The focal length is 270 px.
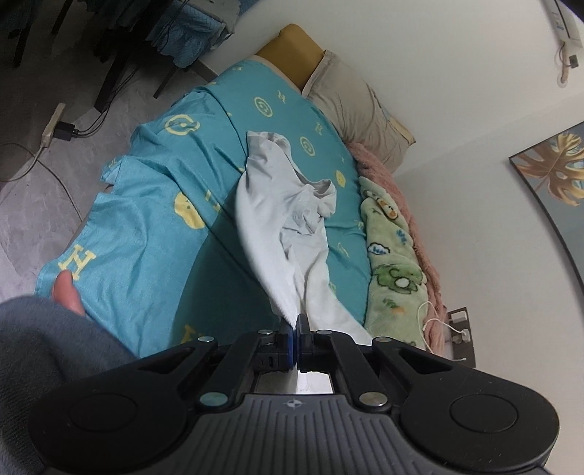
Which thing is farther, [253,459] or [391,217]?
[391,217]

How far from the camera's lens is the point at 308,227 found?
1.948 feet

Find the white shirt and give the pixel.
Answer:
(288,205)

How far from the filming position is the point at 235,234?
456 millimetres

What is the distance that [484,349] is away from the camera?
78.8 cm

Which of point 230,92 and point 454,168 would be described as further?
point 454,168

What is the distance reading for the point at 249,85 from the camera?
721mm

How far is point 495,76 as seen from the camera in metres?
0.94

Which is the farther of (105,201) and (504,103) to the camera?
(504,103)

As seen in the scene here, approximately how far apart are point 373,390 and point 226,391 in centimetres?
3.8

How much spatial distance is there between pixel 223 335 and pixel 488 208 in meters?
1.30

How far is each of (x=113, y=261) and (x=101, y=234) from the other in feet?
0.15

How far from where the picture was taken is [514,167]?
101.7 cm

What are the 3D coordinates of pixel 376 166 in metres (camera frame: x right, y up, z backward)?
(0.362, 0.393, -1.138)

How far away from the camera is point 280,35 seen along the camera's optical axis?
91.4cm

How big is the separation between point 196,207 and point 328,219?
448mm

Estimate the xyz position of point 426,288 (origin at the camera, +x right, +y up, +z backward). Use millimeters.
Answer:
(470, -121, -888)

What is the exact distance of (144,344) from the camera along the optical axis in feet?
0.92
